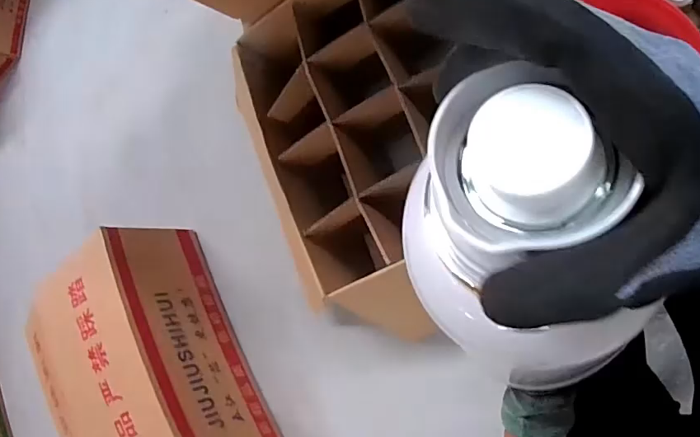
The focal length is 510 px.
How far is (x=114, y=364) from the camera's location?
87.2cm

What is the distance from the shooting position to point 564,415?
0.311m

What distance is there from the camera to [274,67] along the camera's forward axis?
792mm

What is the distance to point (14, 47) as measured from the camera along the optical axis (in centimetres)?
194.4

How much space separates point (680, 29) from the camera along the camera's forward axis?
1.475 ft

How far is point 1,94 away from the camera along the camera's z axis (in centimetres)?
206.2

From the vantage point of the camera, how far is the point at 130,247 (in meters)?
0.984

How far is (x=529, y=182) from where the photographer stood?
0.453 ft

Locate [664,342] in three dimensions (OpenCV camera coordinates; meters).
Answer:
(0.424, 0.169, 0.578)

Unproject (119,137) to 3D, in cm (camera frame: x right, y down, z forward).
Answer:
(-69.5, -24.0, 138.8)

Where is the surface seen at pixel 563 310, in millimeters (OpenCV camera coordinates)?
(56, 24, 124)

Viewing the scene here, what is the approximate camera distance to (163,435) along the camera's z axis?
0.814 meters
